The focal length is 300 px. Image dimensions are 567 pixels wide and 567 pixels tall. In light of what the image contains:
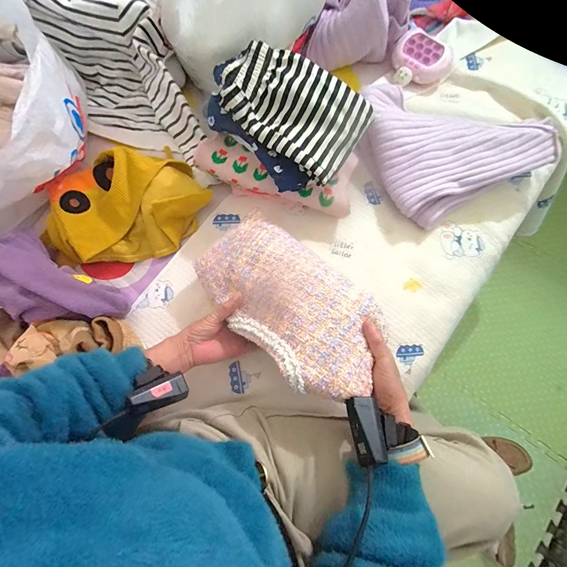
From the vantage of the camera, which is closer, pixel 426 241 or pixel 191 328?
pixel 191 328

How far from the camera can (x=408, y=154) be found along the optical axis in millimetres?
535

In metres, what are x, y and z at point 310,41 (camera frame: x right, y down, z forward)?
(0.054, -0.486, 0.608)

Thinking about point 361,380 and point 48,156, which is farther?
point 48,156

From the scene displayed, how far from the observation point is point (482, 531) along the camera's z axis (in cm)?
36.4

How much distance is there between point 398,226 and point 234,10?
1.418 feet

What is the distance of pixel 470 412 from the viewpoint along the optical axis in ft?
3.070

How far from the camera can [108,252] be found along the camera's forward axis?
0.524 metres

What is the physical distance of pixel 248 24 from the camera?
0.482 m

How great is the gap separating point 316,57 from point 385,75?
0.151 meters

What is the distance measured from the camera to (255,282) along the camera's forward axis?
1.440ft

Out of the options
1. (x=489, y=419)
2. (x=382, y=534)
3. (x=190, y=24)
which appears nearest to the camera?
(x=382, y=534)

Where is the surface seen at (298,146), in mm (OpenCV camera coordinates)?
(22, -203, 449)

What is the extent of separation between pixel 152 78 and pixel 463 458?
809 millimetres

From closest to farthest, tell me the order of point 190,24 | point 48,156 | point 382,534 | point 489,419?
1. point 382,534
2. point 48,156
3. point 190,24
4. point 489,419

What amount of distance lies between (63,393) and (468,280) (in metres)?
0.628

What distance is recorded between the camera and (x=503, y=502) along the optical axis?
1.191 ft

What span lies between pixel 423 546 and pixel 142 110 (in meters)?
0.825

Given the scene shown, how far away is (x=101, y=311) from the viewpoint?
463mm

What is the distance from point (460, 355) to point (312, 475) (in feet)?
2.688

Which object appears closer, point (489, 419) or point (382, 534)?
point (382, 534)

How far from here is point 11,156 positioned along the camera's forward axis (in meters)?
0.382

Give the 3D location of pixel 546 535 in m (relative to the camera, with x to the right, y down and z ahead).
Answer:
(0.711, 0.683, 0.820)
